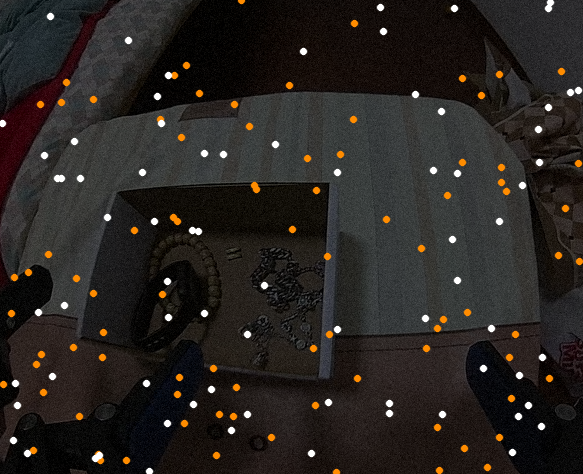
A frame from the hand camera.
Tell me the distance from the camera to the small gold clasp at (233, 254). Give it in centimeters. 27.1 cm
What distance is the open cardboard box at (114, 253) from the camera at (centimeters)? 23.3 cm
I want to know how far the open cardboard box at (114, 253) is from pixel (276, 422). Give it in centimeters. 18.3 cm
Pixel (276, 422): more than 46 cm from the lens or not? No
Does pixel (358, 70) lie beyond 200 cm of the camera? No
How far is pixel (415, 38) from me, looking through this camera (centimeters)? 106.6 cm
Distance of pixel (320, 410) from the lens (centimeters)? 20.9 cm
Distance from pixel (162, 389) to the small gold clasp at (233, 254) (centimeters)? 19.5 cm
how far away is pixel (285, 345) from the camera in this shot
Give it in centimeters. 23.3 cm
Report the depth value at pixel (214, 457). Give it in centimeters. 20.4 cm
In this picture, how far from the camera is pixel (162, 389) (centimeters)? 7.8 cm
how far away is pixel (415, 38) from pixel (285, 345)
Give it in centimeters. 132.8 cm
